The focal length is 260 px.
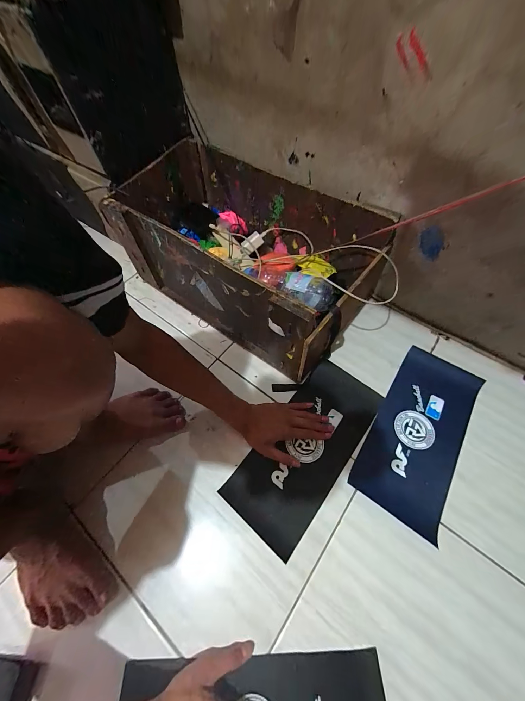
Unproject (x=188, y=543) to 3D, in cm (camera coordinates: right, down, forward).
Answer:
(-12.9, 33.7, 45.0)

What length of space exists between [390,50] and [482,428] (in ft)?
2.125

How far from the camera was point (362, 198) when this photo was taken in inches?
20.99

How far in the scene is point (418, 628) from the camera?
38.9 cm

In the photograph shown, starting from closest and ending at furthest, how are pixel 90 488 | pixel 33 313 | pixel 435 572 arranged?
pixel 33 313 < pixel 435 572 < pixel 90 488

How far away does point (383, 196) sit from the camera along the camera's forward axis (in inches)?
19.90

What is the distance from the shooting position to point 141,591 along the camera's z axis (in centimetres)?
41.7

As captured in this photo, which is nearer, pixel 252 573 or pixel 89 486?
pixel 252 573

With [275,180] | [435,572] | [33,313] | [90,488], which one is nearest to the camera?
[33,313]

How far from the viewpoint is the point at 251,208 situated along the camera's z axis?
71.2 cm

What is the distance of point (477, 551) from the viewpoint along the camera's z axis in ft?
1.412

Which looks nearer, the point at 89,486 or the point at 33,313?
the point at 33,313

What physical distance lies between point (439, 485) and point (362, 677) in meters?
0.309

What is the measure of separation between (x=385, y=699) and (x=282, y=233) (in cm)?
88.5

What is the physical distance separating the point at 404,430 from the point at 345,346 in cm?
22.4

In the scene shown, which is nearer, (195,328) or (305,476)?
(305,476)

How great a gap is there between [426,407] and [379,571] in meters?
0.319

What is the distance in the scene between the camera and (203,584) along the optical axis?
422mm

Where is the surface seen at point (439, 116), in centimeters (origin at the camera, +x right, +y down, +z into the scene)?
(24.7, -32.5, 35.9)

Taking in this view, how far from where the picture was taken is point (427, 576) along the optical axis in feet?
1.360

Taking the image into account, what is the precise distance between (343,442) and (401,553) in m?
0.190

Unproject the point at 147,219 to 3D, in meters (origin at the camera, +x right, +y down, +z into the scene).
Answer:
(-0.239, -0.271, 0.535)

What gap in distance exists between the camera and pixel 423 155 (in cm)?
41.2
